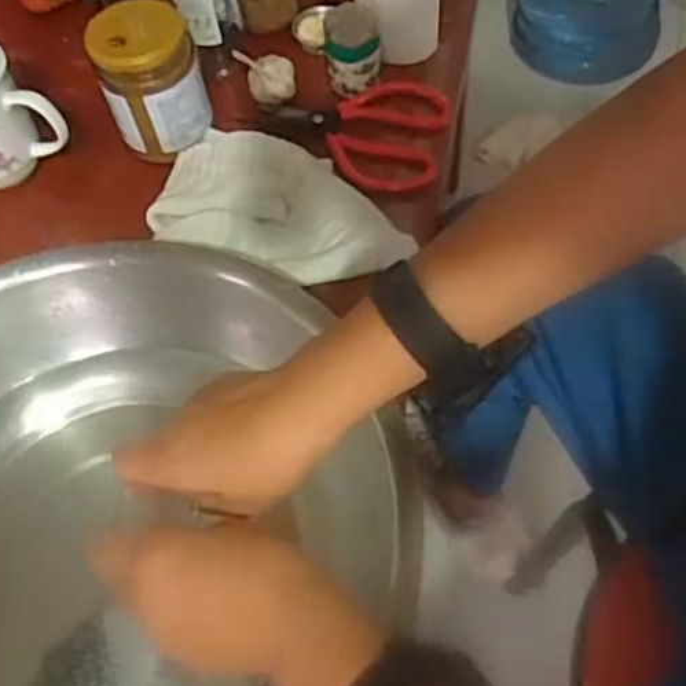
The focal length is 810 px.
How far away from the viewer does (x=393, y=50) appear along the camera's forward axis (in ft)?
2.41

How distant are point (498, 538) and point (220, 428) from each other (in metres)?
0.59

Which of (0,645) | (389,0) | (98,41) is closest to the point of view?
(0,645)

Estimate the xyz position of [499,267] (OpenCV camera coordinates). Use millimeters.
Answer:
(70, -35, 357)

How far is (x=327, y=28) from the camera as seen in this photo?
0.69 metres

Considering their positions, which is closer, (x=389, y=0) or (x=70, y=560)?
(x=70, y=560)

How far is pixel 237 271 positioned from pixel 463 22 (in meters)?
0.41

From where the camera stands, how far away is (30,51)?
0.81 meters

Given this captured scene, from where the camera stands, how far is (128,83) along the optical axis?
631 millimetres

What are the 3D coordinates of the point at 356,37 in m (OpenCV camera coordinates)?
(0.012, -0.267, 0.692)

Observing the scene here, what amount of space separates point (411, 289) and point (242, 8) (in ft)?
1.07

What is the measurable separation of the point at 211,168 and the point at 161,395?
0.611ft

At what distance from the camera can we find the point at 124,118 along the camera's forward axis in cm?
67.1

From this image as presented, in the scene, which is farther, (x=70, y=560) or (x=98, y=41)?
(x=98, y=41)

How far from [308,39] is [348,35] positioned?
0.298 ft

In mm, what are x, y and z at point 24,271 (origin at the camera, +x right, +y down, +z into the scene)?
(-210, -49, 541)

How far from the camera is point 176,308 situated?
1.905 ft

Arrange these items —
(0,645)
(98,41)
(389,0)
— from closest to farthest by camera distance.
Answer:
1. (0,645)
2. (98,41)
3. (389,0)

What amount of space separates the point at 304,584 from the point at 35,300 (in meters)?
0.30

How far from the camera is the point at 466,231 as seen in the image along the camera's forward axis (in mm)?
358

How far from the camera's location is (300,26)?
0.77m

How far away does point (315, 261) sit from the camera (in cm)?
62.8
